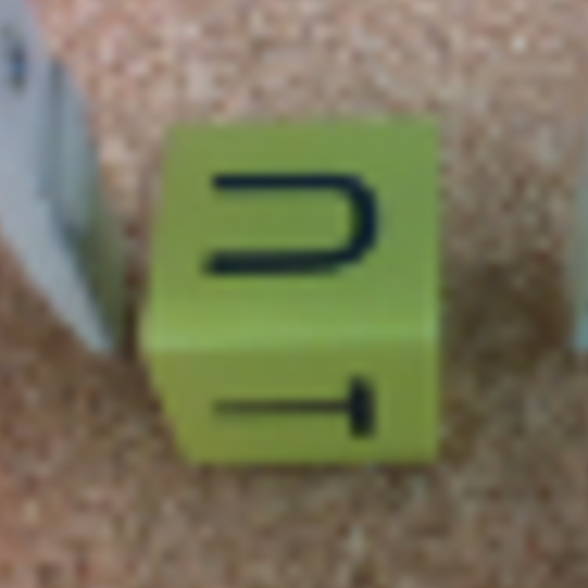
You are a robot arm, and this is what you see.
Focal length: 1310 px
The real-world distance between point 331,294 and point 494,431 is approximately forty millimetres.
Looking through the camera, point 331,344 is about one hundred fifty millimetres away.
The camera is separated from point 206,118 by two hundred ten millimetres.
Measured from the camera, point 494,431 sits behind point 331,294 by twenty-seven millimetres.
